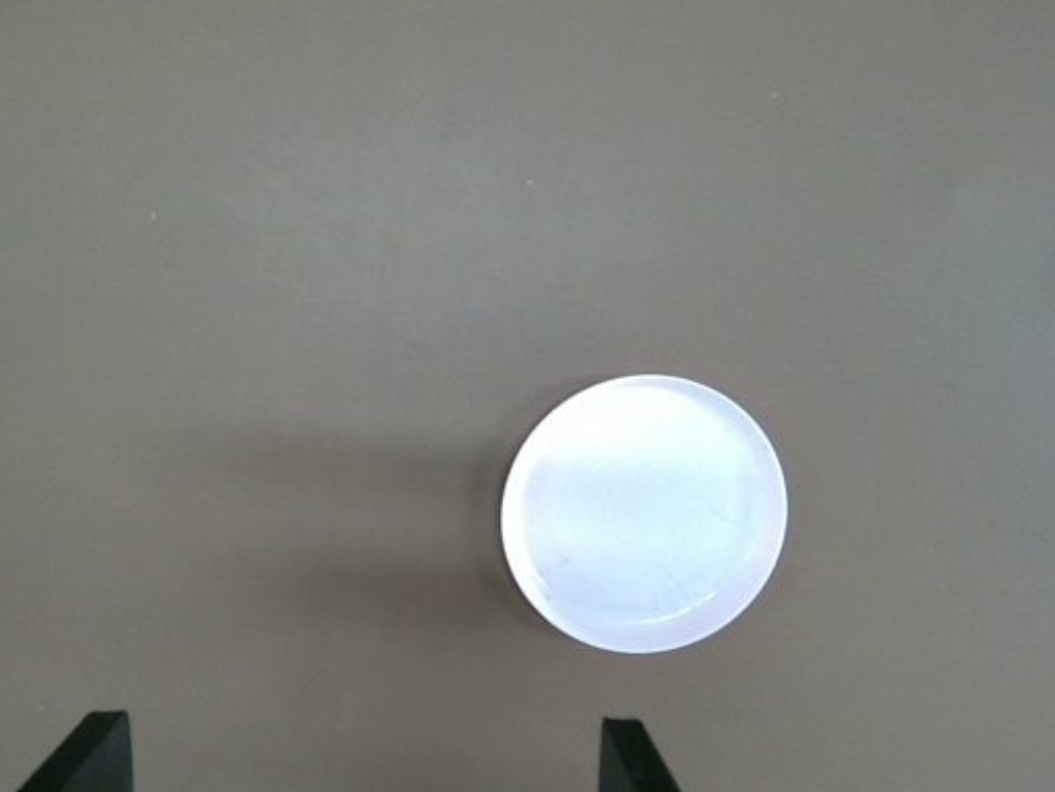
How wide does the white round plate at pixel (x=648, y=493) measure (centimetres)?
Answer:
approx. 18.4cm
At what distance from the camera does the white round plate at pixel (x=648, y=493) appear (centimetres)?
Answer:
approx. 52.6cm
